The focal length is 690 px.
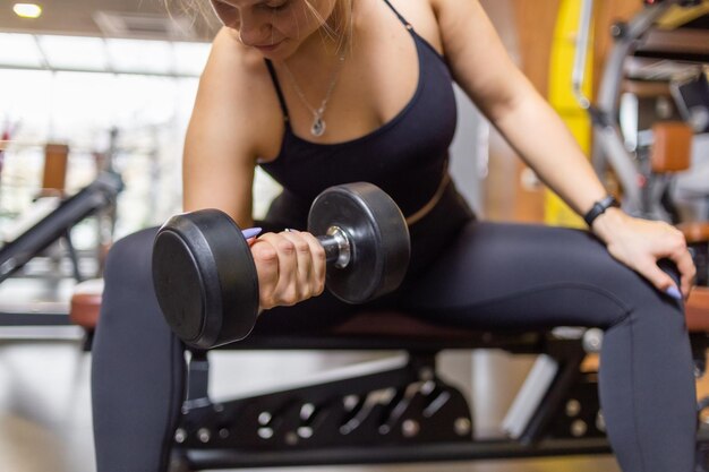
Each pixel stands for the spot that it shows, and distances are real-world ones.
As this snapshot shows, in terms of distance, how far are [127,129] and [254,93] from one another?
18 centimetres

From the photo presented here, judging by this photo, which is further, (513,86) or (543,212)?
(543,212)

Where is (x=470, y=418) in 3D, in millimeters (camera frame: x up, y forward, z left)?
(-295, 1120, -188)

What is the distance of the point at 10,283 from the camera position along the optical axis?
2.21 metres

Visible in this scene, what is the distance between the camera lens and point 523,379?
7.36 feet

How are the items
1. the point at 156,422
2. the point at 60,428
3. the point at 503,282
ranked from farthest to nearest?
1. the point at 60,428
2. the point at 503,282
3. the point at 156,422

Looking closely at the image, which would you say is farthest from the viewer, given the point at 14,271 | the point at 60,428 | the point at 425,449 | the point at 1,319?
the point at 1,319

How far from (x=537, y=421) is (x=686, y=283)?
0.38m

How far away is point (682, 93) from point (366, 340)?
3288 mm

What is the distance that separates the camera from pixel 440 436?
1.10 metres

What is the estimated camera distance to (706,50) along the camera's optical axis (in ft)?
12.3

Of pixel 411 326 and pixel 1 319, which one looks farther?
pixel 1 319

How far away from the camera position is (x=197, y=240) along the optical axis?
50cm

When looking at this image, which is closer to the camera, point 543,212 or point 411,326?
point 411,326

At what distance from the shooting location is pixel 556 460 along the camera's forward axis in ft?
4.48

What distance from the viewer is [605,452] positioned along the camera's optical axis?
3.64ft

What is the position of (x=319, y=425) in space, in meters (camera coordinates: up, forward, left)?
(-0.30, 1.08, 0.05)

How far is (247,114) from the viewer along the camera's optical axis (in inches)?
28.1

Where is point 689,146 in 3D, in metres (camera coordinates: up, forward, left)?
(0.42, 3.29, -1.59)

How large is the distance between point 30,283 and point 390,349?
2457mm

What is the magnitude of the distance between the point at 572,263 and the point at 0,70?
0.65 m

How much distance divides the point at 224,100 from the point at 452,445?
0.67m

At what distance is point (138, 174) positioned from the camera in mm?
939
